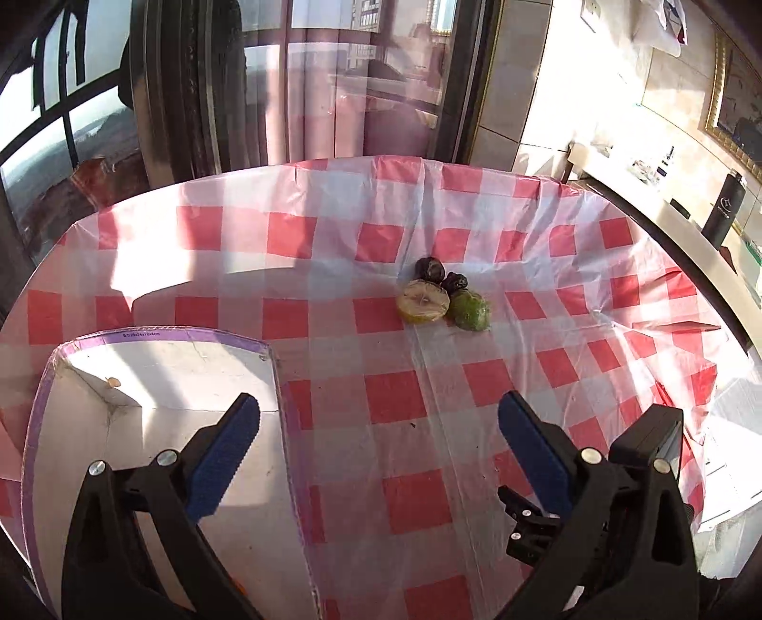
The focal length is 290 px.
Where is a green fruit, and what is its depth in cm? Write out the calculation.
Pixel: (469, 308)
Endpoints: (449, 305), (489, 315)
Apparent size = √((489 - 449)² + (315 - 305)²) = 41 px
True size ≈ 5.3 cm
Depth = focal length × true size / apparent size = 290 × 5.3 / 41 = 37.5 cm
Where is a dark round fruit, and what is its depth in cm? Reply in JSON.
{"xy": [429, 270], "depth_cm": 39.3}
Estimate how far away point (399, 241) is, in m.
0.374
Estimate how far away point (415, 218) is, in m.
0.357
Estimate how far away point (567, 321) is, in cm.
39.7
